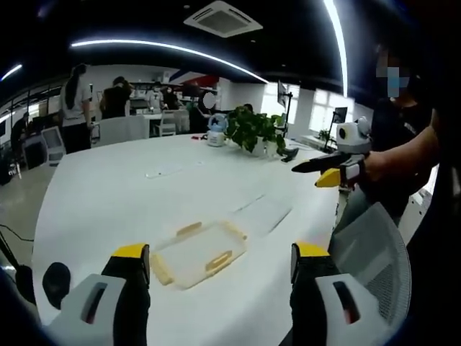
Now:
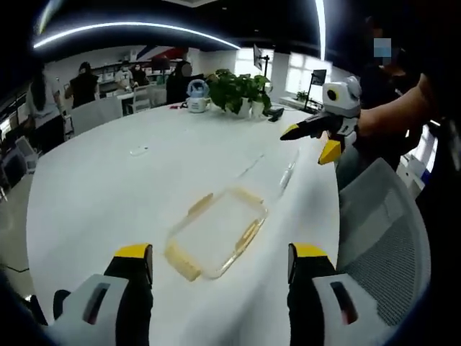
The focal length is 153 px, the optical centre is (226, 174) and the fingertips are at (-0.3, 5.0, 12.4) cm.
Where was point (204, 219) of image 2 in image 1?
[189, 242]
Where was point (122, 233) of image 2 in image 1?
[121, 237]
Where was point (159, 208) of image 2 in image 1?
[155, 226]
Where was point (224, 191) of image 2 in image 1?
[213, 223]
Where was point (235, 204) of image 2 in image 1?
[220, 236]
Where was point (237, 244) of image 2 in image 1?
[207, 265]
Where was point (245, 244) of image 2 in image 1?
[217, 268]
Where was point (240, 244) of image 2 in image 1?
[210, 267]
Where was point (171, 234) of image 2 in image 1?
[159, 248]
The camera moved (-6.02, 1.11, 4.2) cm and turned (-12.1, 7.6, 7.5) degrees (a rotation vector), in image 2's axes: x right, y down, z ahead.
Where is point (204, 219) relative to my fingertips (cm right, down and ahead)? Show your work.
Match in image 1: (189, 242)
Lens distortion: small
With the camera's turn undone = (189, 242) rotated by (12.1, -7.6, -7.5) degrees = (177, 213)
Parallax in x = 177 − 204 = -27 px
Pixels from centre = 177 − 226 = -49 px
Depth = (focal length × move right − pixels from centre × move ahead) / parallax = (153 × (-6.02) − (-49) × 4.2) / (-27) = (-921.06 − (-205.8)) / (-27) = -715.26 / (-27) = 26.5 cm
Right of the camera ≈ -3.9 cm
Down from the camera ≈ 8.0 cm
Offset = (right, down, depth) − fingertips = (-3.9, 8.0, 26.5) − (-0.3, 5.0, 12.4) = (-3.6, 3.0, 14.1) cm
Would the fingertips close on that exact spot? no
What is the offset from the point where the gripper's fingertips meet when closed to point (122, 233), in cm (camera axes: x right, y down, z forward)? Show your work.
Match in image 1: (121, 237)
Lens distortion: too large to triangulate
Estimated depth ≈ 20.3 cm
Right of the camera ≈ -17.8 cm
Down from the camera ≈ 10.0 cm
Offset = (right, down, depth) − fingertips = (-17.8, 10.0, 20.3) − (-0.3, 5.0, 12.4) = (-17.5, 5.0, 7.9) cm
Would the fingertips close on that exact spot? no
